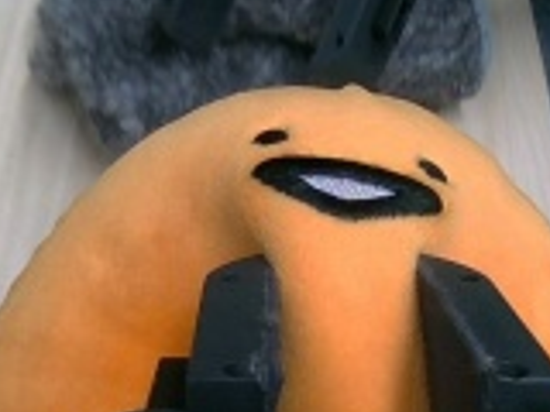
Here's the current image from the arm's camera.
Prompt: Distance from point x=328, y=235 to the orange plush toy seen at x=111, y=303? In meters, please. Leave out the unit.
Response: 0.038

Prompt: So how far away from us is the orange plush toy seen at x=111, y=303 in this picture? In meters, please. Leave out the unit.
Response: 0.115

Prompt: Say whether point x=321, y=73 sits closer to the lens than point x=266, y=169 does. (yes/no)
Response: No

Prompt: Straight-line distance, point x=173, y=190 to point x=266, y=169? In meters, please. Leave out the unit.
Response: 0.016

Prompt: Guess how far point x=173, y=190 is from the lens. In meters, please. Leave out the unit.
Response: 0.119

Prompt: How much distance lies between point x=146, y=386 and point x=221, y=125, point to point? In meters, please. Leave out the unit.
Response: 0.047

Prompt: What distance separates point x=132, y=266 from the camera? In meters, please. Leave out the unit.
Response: 0.116

